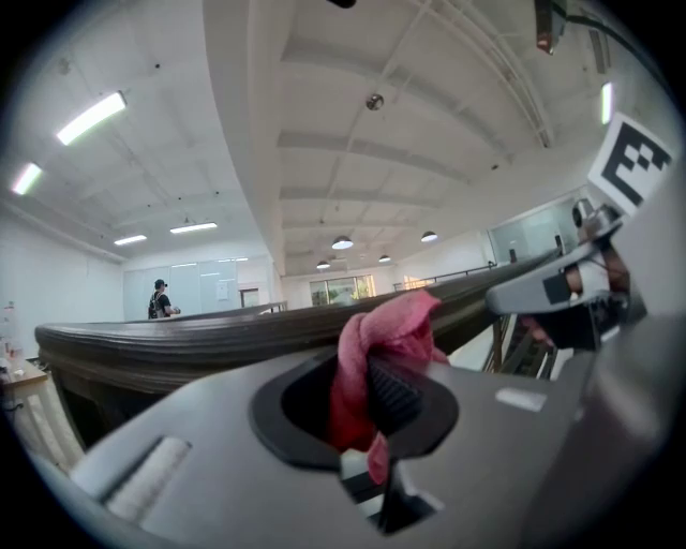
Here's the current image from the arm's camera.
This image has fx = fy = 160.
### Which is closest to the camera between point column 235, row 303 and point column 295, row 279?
point column 235, row 303

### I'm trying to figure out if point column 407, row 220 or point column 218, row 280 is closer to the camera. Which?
point column 218, row 280

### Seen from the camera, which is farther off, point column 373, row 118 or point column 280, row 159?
point column 280, row 159

